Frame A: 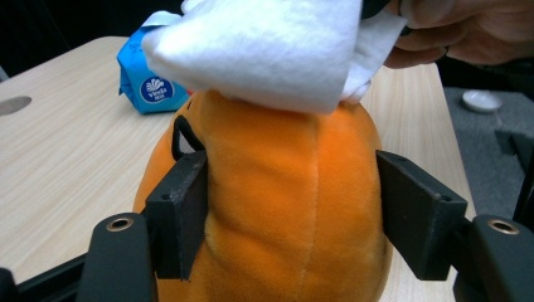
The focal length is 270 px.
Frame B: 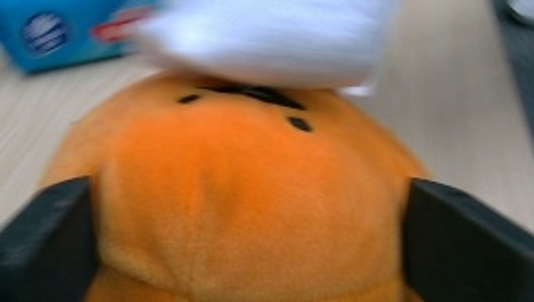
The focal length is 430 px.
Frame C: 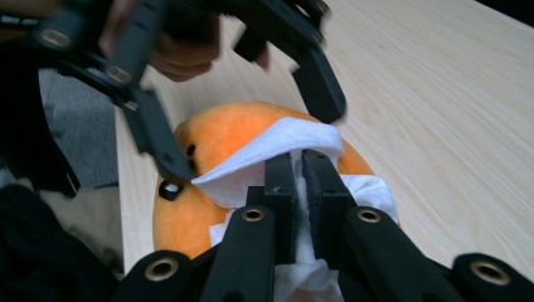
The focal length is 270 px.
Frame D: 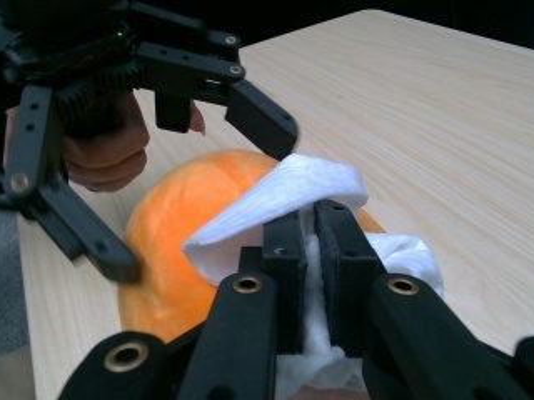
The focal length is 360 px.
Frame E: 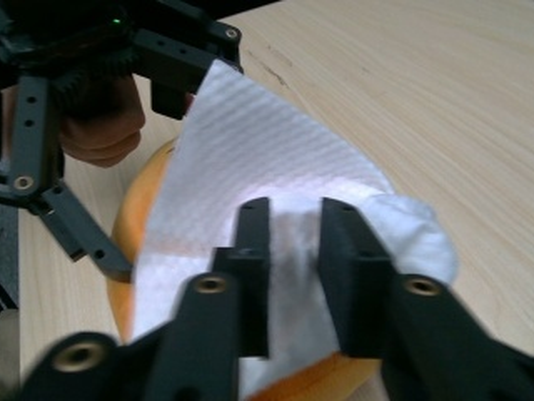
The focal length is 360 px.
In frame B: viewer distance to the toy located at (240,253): 7.2 cm.
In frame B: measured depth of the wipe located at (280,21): 9.3 cm.
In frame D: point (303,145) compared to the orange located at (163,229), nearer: The orange located at (163,229).
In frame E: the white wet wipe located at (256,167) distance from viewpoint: 11.6 cm.
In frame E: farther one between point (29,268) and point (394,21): Point (394,21).
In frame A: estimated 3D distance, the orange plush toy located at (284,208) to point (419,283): 13.6 cm.
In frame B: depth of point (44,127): 25.9 cm.
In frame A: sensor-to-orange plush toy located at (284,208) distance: 7.3 cm.
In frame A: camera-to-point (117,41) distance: 50.8 cm.
